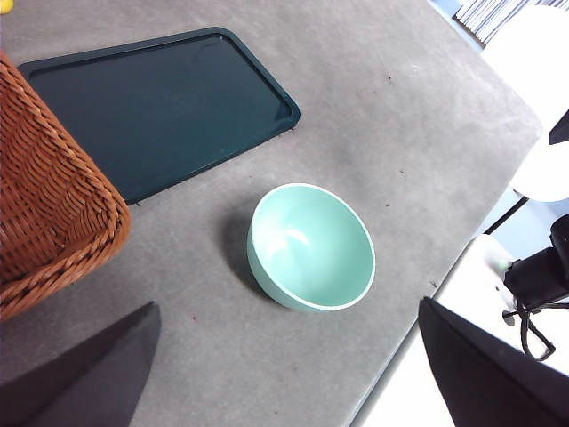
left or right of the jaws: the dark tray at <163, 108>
Hmm, left.

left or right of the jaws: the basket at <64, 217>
Hmm, left.

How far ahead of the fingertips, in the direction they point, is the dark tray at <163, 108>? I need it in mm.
320 mm ahead.

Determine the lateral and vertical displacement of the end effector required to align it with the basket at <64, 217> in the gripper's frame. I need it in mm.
Go 164 mm left and 34 mm down.

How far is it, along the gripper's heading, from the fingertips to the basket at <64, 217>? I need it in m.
Approx. 0.168 m.

